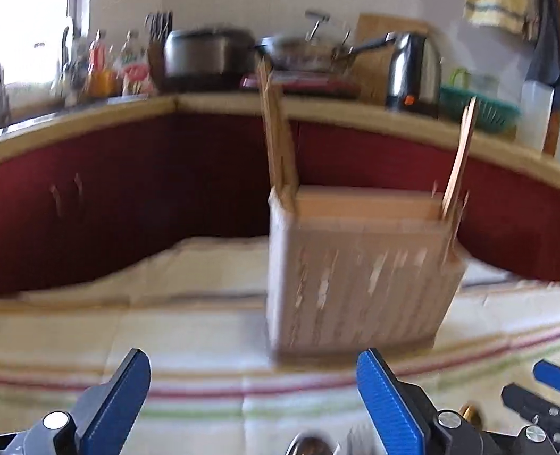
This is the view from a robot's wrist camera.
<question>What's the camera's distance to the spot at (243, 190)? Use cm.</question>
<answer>about 84.9 centimeters</answer>
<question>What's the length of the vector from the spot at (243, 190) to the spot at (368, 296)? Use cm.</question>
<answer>about 63.8 centimeters</answer>
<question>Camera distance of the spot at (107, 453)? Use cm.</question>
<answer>about 6.2 centimeters</answer>
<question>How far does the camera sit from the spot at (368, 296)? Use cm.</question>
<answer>about 25.1 centimeters</answer>
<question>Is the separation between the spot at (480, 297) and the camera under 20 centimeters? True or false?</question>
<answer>false</answer>
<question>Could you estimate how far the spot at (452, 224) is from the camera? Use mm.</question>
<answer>about 291 millimeters</answer>
